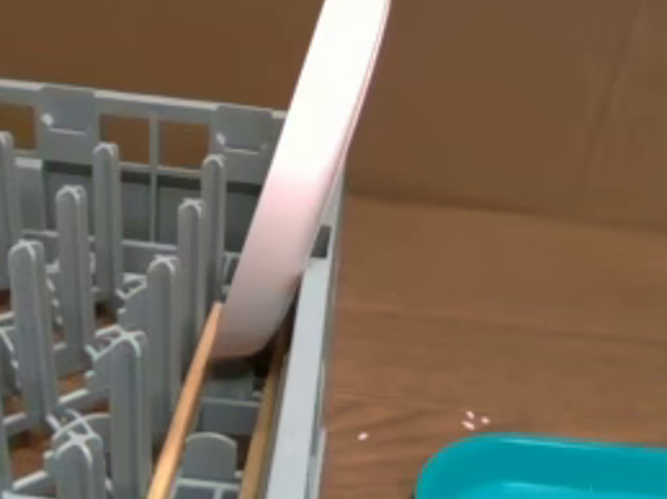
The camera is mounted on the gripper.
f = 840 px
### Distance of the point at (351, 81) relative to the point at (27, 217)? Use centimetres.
26.9 cm

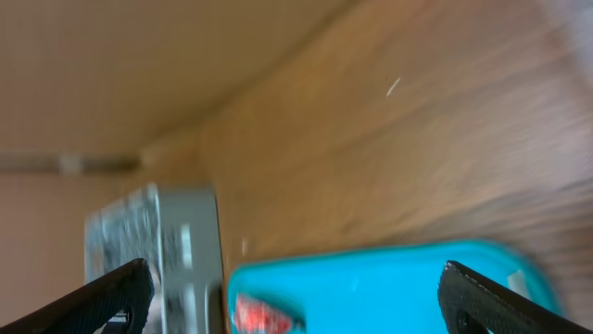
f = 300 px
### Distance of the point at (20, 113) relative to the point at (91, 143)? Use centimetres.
19.6 cm

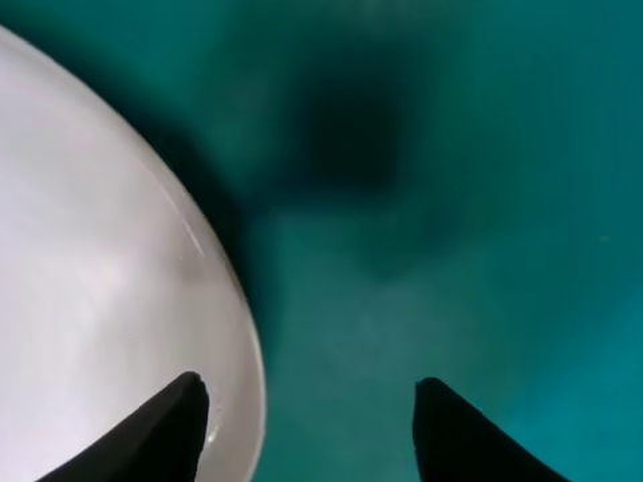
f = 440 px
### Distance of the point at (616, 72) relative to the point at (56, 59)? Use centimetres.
13.5 cm

